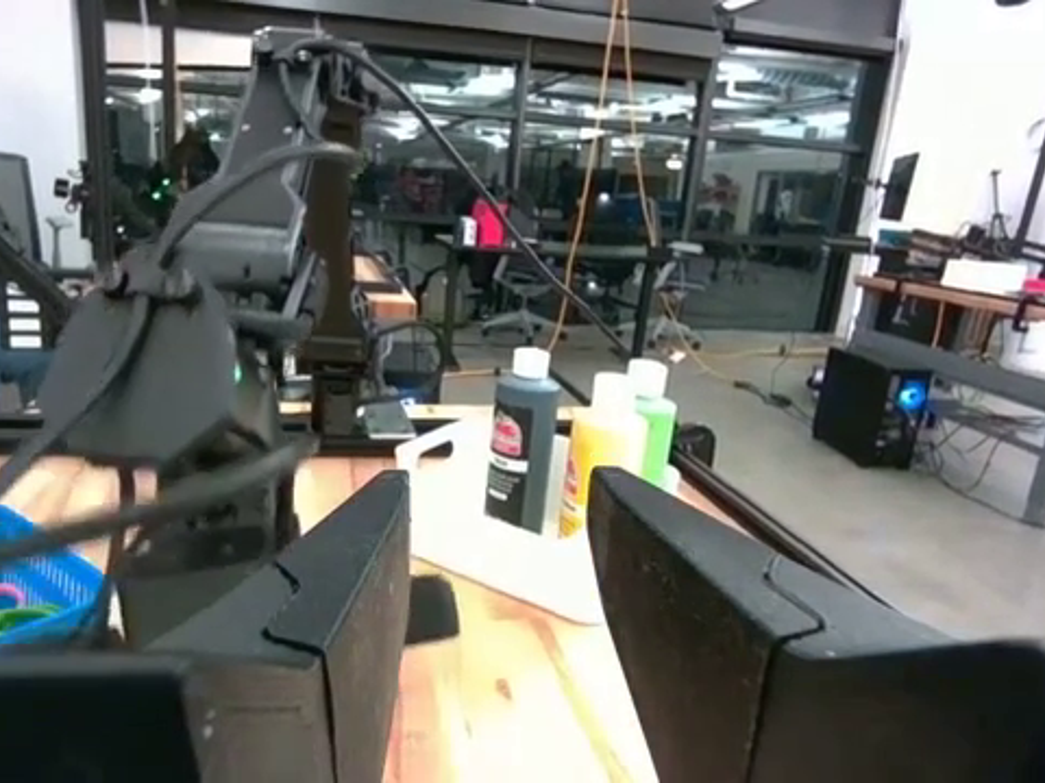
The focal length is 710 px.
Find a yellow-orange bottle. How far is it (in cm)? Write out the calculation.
Pixel: (608, 427)
Edge pixels: (568, 451), (642, 462)
Size in the image = √((642 - 568)² + (462 - 451)²) = 75 px
Actual size ≈ 4.8 cm
Distance = focal length × actual size / size in the image = 710 × 4.8 / 75 = 45.4 cm
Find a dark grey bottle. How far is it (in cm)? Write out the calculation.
Pixel: (525, 392)
Edge pixels: (493, 435), (551, 442)
Size in the image = √((551 - 493)² + (442 - 435)²) = 58 px
Actual size ≈ 4.5 cm
Distance = focal length × actual size / size in the image = 710 × 4.5 / 58 = 55.1 cm
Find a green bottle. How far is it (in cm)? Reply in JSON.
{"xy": [656, 405], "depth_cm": 51.1}
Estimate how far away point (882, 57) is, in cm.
469.9
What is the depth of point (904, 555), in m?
2.536
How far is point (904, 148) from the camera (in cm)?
436.5
